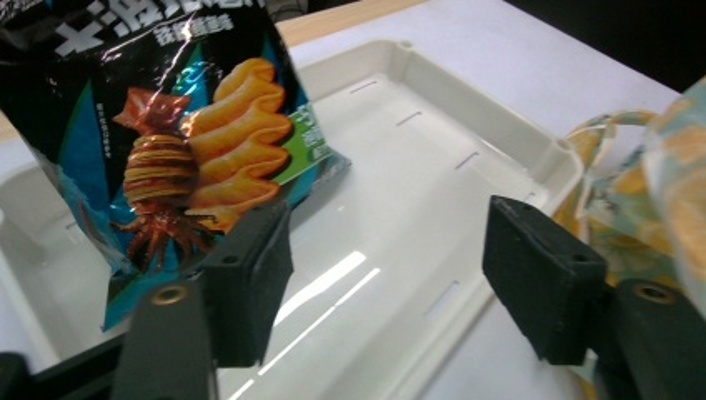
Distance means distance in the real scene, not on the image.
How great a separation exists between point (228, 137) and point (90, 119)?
0.053 metres

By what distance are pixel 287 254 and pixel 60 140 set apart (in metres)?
0.120

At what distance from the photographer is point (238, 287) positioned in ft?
0.227

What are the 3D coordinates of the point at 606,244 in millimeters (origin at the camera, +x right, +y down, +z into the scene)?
(138, 24, 195)

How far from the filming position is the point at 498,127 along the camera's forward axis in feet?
1.007

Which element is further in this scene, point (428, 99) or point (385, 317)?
point (428, 99)

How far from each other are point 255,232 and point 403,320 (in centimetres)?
14.7

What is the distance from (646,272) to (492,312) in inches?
3.19

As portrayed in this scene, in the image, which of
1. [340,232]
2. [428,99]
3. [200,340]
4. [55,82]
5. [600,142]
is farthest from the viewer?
[428,99]

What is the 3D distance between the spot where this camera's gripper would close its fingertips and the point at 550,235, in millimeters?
48

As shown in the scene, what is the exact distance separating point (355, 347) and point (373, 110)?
20.2 cm

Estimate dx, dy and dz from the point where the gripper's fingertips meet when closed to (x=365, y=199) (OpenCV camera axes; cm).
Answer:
(-0.1, -0.8, 14.1)

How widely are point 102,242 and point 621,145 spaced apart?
0.439 meters

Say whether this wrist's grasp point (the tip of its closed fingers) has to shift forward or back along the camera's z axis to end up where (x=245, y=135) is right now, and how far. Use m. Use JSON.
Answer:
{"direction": "forward", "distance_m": 0.057}

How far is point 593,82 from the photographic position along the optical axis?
436 millimetres

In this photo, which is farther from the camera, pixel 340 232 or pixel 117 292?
pixel 340 232

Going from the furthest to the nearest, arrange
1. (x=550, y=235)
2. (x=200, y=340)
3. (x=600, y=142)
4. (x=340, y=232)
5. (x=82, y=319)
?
(x=600, y=142) → (x=340, y=232) → (x=82, y=319) → (x=550, y=235) → (x=200, y=340)

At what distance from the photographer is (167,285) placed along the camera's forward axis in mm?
67

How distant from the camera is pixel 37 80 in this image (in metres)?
0.145

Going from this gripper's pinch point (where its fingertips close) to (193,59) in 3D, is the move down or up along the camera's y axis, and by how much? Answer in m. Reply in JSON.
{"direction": "up", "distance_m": 0.068}

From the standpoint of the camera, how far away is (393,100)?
33.2 cm

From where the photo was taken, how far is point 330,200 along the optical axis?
0.814ft

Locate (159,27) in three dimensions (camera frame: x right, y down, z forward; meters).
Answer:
(-0.080, -0.071, 0.148)

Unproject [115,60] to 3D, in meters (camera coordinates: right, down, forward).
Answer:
(-0.096, -0.056, 0.145)

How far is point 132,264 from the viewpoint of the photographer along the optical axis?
15.6cm

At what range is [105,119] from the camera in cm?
14.5

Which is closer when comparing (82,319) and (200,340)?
(200,340)
